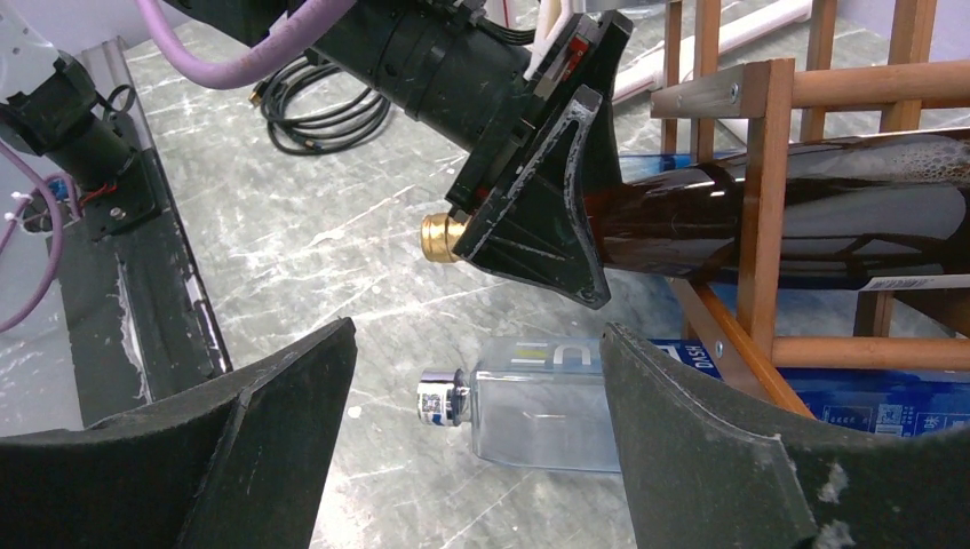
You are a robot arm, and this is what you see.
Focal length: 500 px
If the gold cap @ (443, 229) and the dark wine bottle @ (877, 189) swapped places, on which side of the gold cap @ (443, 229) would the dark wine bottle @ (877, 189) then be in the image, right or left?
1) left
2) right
1

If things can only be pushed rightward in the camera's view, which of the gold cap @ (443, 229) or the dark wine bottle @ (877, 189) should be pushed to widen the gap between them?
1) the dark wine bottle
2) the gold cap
1

